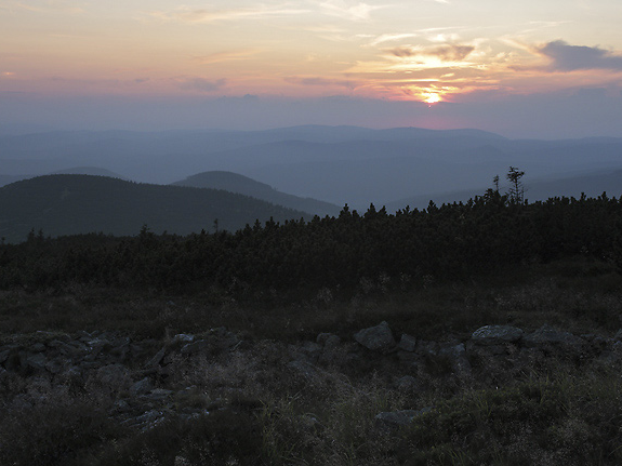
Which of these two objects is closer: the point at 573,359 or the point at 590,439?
the point at 590,439

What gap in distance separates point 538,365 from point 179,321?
8495 mm

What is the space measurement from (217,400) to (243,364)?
2.43 metres

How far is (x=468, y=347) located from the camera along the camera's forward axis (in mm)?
8436

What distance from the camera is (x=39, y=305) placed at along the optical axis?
13.2m

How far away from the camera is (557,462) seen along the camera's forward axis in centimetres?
381

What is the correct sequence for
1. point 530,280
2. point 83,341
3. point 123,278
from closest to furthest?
1. point 83,341
2. point 530,280
3. point 123,278

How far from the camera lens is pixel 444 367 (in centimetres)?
807

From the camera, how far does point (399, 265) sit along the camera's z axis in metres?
13.5

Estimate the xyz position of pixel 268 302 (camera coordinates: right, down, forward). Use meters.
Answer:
(-1.30, 2.15, 12.97)

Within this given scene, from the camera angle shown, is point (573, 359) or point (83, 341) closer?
point (573, 359)

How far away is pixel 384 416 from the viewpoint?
5.07m

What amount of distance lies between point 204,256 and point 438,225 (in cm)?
852

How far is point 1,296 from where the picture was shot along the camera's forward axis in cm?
1392

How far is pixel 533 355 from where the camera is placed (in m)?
7.34

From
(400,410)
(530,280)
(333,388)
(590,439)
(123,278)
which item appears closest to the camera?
(590,439)

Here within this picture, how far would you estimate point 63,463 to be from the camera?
4957 mm

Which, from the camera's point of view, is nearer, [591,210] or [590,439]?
[590,439]

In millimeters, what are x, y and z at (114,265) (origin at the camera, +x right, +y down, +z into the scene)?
(-7329, 1217, 15823)

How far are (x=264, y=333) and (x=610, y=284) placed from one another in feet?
31.0

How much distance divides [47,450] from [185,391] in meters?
1.85

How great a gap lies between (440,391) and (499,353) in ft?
6.71

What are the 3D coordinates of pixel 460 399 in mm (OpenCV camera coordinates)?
(1869, 2086, 5138)
